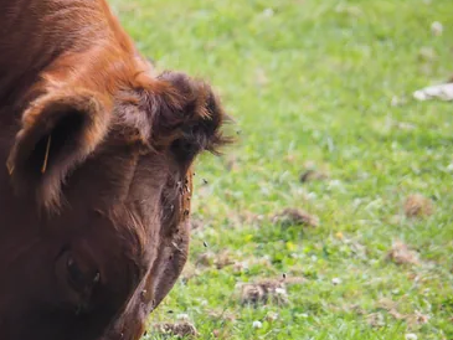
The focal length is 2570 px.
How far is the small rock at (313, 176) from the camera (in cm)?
1506.2
